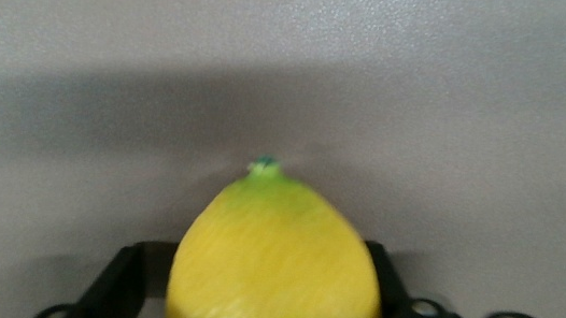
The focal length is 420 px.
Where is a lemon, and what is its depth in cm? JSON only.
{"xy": [272, 282], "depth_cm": 10.5}
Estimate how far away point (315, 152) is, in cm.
13.9
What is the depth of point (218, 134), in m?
0.139
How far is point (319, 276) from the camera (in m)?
0.107
